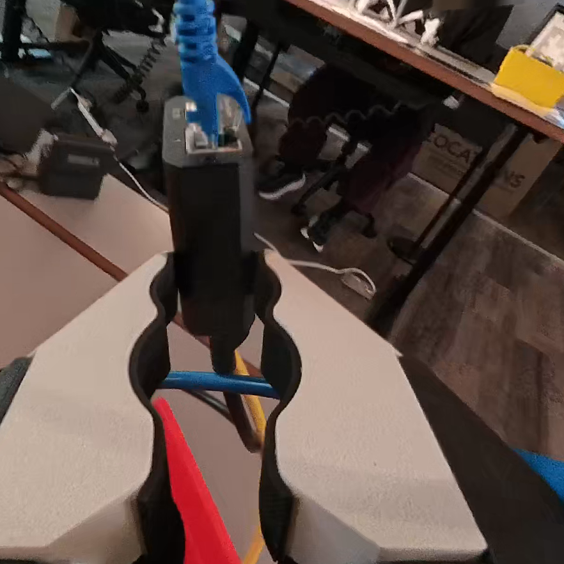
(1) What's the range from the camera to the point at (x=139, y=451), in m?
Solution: 0.073
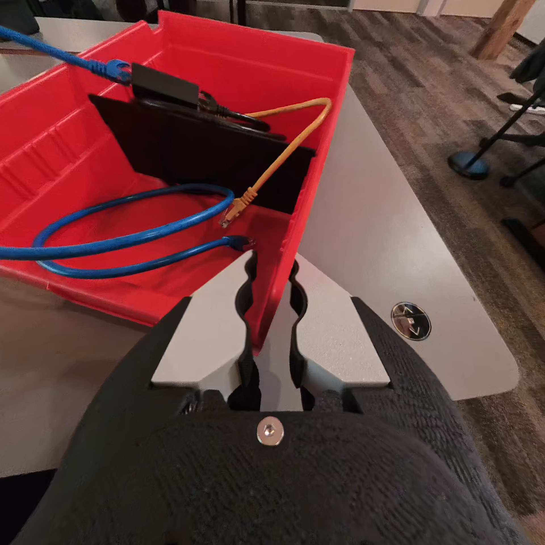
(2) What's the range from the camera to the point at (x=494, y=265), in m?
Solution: 1.067
